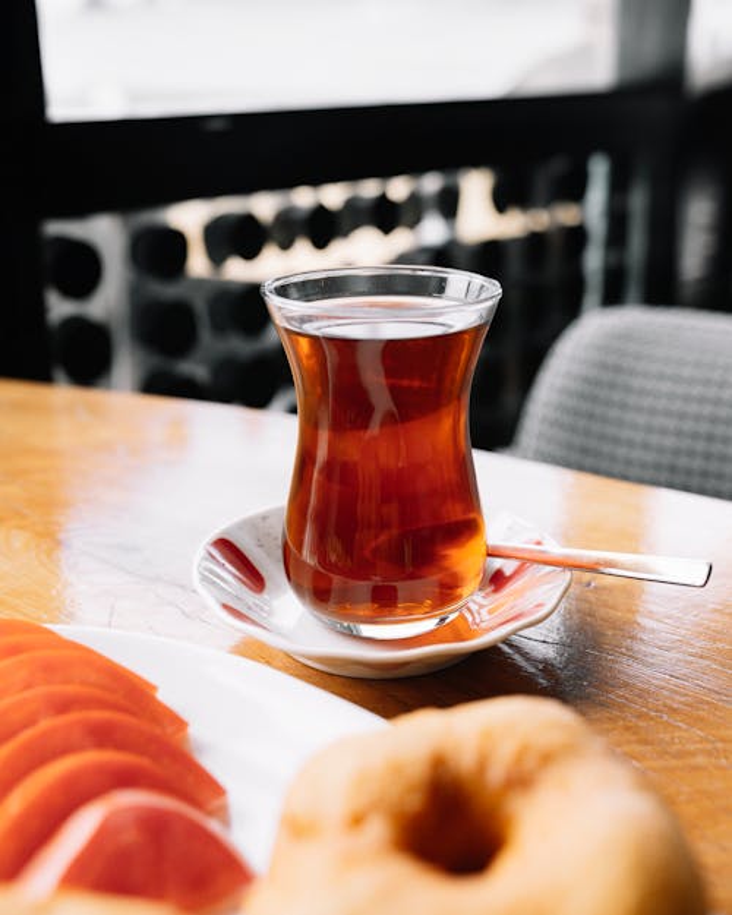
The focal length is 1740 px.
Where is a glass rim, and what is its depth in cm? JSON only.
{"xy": [379, 270], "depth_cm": 49.3}
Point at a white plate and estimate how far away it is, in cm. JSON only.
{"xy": [302, 636], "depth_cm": 47.0}
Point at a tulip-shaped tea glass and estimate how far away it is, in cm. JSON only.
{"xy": [382, 442], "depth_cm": 46.3}
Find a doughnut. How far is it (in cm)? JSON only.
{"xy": [475, 823], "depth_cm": 34.5}
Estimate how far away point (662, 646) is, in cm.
48.3
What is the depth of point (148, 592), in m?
0.519
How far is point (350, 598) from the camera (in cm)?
46.2
